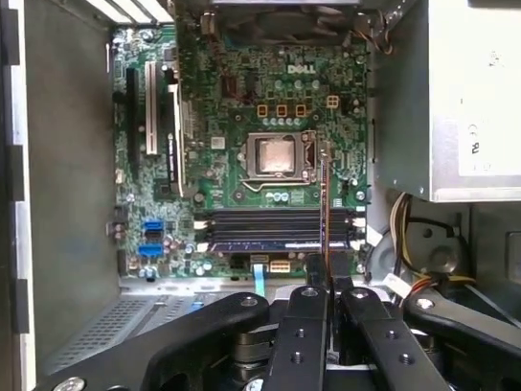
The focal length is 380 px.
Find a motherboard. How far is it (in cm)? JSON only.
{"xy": [224, 125], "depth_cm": 36.8}
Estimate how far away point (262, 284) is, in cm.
35.7
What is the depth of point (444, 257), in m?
0.39
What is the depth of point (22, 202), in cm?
21.5
